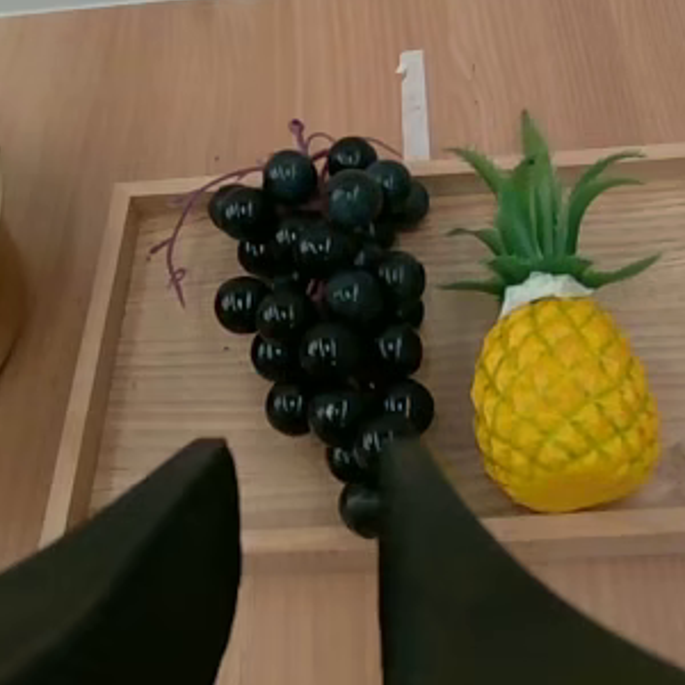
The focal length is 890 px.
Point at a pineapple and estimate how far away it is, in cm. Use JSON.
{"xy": [567, 423], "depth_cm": 26.1}
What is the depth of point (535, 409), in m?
0.266
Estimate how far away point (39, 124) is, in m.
0.444
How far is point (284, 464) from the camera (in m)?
0.321
